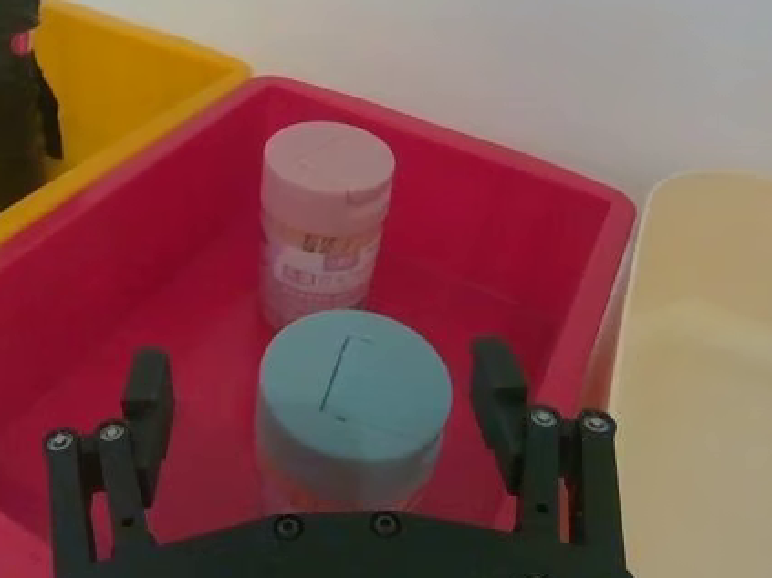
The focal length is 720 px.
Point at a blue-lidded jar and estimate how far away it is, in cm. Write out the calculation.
Position in the image: (353, 402)
Opposite edges: (258, 409), (449, 409)
Size in pixels = 449 - 258 = 191 px
Physical size ~ 4.7 cm
Depth = focal length * physical size / size in pixels = 720 * 4.7 / 191 = 17.7 cm
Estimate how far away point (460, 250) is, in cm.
33.1
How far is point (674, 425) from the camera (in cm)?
28.4
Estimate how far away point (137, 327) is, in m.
0.298
